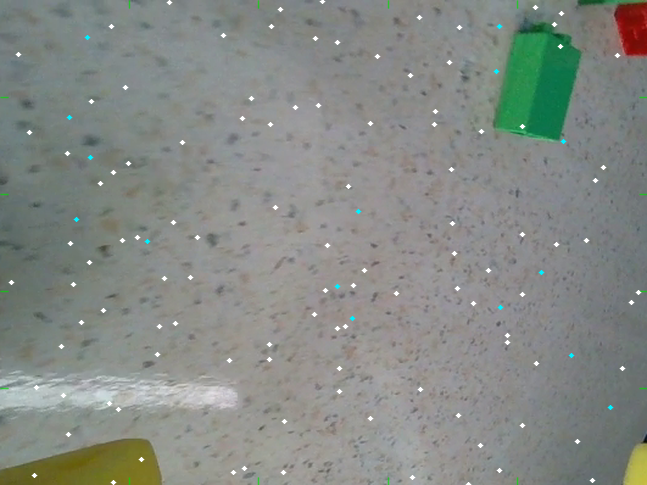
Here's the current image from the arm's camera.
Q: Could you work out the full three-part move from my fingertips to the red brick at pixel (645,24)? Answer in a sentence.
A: Your fingertips get to the red brick at pixel (645,24) if you move the hand 13 cm to the right, 9 cm up and 21 cm forward.
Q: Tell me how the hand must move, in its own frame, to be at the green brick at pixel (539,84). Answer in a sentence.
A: The end effector reaches the green brick at pixel (539,84) with its fingertips after moving 6 cm to the right, 6 cm up and 14 cm forward.
